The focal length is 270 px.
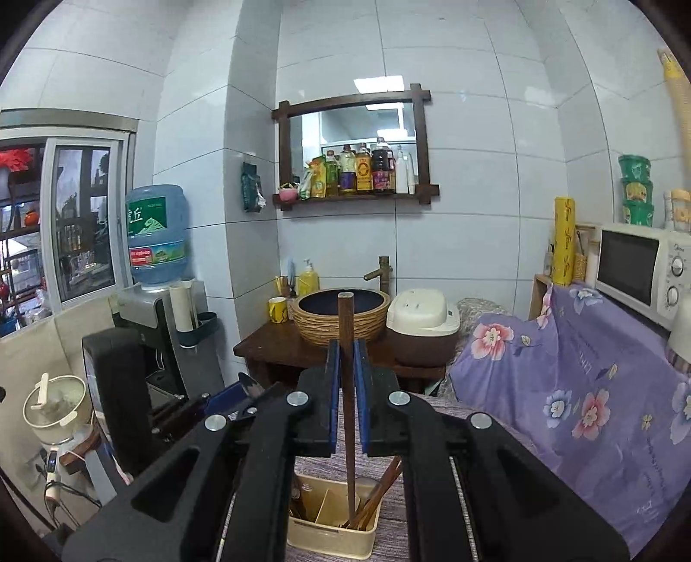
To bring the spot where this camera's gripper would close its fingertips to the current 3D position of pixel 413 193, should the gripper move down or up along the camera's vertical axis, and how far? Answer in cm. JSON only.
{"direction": "up", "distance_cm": 39.7}

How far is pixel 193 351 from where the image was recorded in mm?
875

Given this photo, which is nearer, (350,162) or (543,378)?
(543,378)

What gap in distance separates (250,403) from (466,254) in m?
1.142

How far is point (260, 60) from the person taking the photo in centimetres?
95.1

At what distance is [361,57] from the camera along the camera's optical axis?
39.14 inches

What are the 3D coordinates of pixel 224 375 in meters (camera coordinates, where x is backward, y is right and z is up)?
(-1.111, -0.577, -0.459)

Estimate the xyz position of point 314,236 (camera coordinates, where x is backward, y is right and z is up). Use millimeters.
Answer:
(-1270, -152, 208)

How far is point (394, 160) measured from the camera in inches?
40.27

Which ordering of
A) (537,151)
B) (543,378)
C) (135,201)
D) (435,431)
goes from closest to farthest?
(435,431)
(543,378)
(135,201)
(537,151)

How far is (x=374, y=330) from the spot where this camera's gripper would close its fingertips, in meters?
0.810

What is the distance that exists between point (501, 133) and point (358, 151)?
683mm

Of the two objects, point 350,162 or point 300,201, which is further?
point 300,201

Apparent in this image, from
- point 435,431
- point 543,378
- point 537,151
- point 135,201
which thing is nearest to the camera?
point 435,431

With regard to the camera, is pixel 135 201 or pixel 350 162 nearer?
pixel 135 201

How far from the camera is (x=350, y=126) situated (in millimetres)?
1114

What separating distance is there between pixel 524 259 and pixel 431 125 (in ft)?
2.479

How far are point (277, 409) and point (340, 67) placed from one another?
1.474 meters

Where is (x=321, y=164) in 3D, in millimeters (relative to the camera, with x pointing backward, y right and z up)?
(-1098, -109, 506)

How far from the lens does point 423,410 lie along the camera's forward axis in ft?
0.240

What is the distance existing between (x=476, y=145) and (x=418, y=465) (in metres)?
1.271

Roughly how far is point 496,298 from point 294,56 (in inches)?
65.43

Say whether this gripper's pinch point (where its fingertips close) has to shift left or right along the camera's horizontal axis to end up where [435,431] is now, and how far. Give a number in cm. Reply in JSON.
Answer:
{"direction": "right", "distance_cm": 2.4}

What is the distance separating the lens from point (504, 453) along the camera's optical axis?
0.172 feet

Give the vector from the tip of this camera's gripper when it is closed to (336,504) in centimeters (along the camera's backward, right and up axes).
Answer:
(-13.5, -1.4, -26.9)

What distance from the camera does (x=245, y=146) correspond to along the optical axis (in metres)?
0.984

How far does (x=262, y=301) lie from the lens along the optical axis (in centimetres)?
118.7
